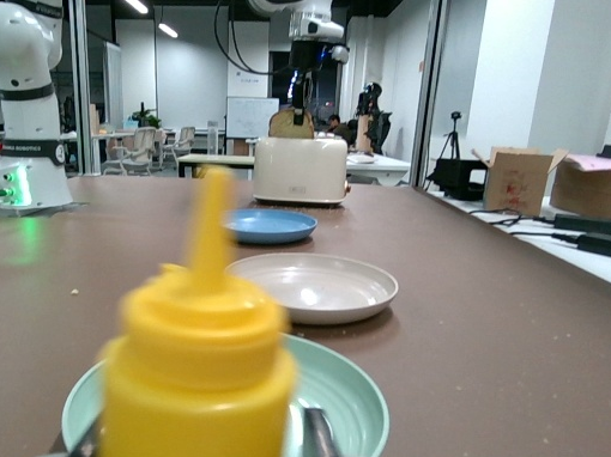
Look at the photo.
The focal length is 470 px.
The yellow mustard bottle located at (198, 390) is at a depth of 10 cm.
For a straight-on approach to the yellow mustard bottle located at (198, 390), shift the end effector 0 cm to the left and 4 cm up.
